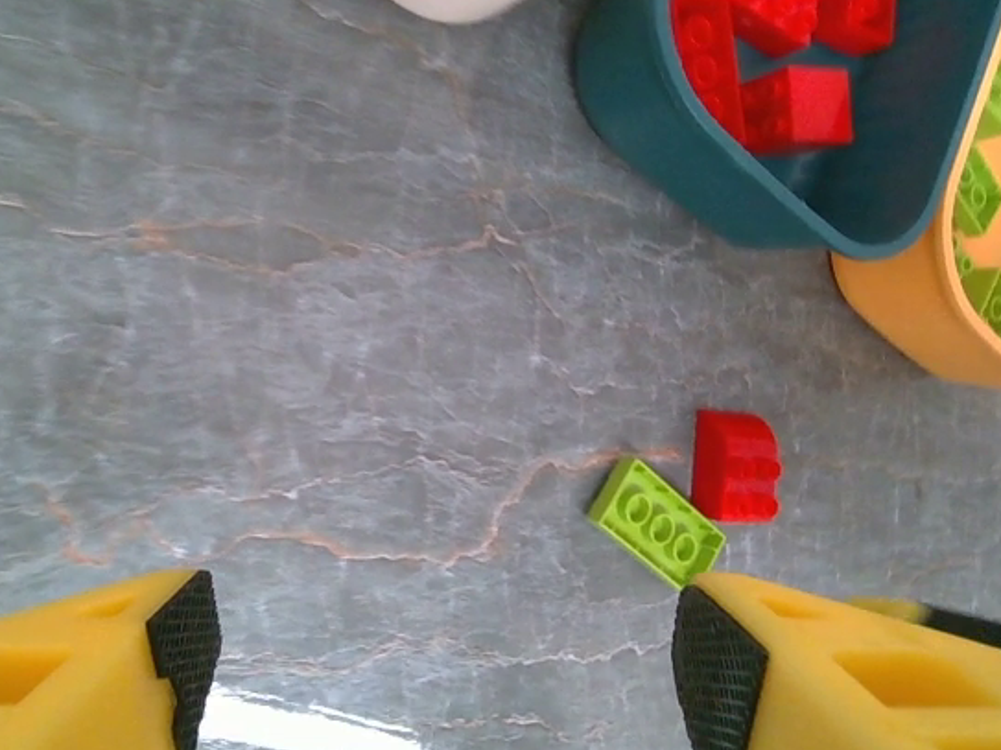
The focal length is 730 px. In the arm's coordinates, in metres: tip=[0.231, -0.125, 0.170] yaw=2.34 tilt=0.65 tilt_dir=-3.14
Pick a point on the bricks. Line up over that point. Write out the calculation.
Bricks: at (653, 524)
Spot straight below the gripper: (222, 449)
Offset right in the image ≈ 0.172 m
Offset up in the image ≈ -0.044 m
Image right, in the arm's axes = (cos(yaw), sin(yaw)) = (cos(2.34), sin(2.34)) = (-0.696, 0.718)
Image up, in the arm's axes = (-sin(yaw), cos(yaw)) = (-0.718, -0.696)
Move = offset right · image right + offset up · image up = 0.172 · (-0.696, 0.718) + (-0.044) · (-0.718, -0.696) = (-0.088, 0.154) m
Goal = tip + move = (0.231, -0.125) + (-0.088, 0.154) = (0.143, 0.029) m
Length of the move = √((-0.088)² + 0.154²) = 0.177 m
Lined up already (within 0.02 m)? 0.177 ≥ 0.02, so no
